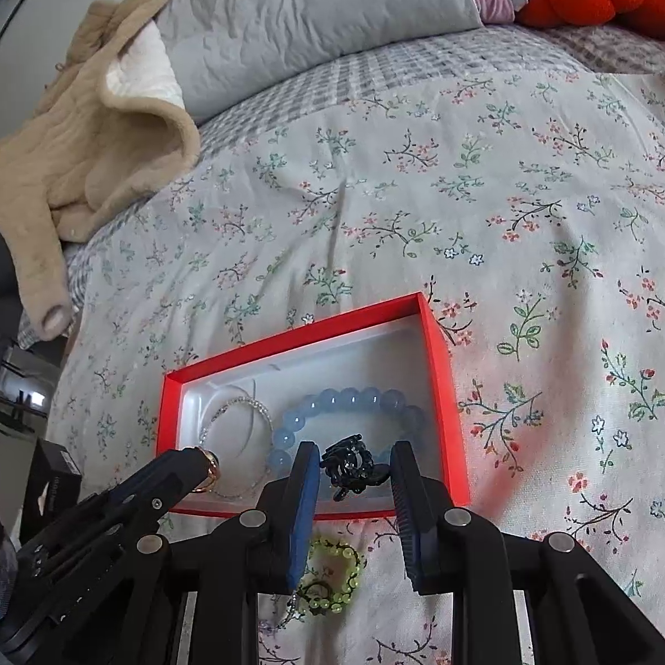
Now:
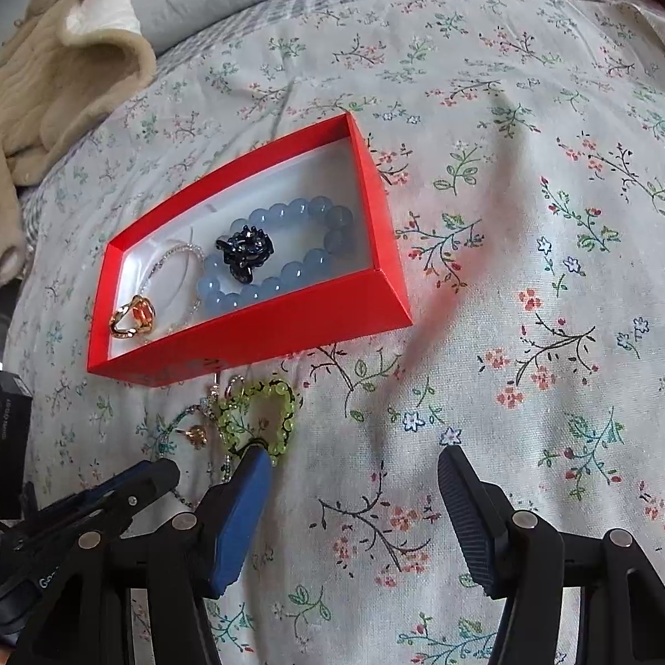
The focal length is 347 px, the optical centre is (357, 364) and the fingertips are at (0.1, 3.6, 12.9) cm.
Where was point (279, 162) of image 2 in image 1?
[346, 333]
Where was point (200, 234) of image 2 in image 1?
[263, 391]
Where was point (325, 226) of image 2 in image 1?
[398, 423]
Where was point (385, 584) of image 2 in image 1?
out of view
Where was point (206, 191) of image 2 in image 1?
[268, 349]
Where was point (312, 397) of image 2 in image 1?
[375, 560]
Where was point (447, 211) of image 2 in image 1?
[509, 381]
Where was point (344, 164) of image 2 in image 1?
[414, 344]
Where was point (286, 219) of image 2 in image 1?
[358, 406]
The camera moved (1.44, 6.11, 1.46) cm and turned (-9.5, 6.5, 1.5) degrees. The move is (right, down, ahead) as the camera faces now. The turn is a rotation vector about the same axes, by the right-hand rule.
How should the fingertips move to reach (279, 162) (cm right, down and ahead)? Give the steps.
Match in image 1: (346, 333)
Lens distortion: too large to triangulate
Estimated depth ≈ 15.7 cm
Right of the camera ≈ -4.1 cm
Down from the camera ≈ -10.7 cm
Offset = (right, down, depth) - fingertips = (-4.1, -10.7, 15.7) - (0.1, 3.6, 12.9) = (-4.2, -14.3, 2.8) cm
Would closing now pinch that exact spot? no
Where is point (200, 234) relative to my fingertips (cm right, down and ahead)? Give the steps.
Match in image 1: (263, 391)
Lens distortion: too large to triangulate
Estimated depth ≈ 17.8 cm
Right of the camera ≈ -9.2 cm
Down from the camera ≈ -7.6 cm
Offset = (right, down, depth) - fingertips = (-9.2, -7.6, 17.8) - (0.1, 3.6, 12.9) = (-9.3, -11.2, 4.9) cm
Would closing now pinch that exact spot? no
